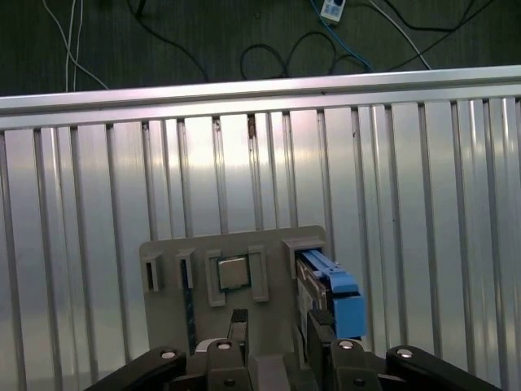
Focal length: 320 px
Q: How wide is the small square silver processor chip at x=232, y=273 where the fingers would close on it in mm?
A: About 31 mm
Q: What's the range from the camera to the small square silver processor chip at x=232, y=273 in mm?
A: About 351 mm
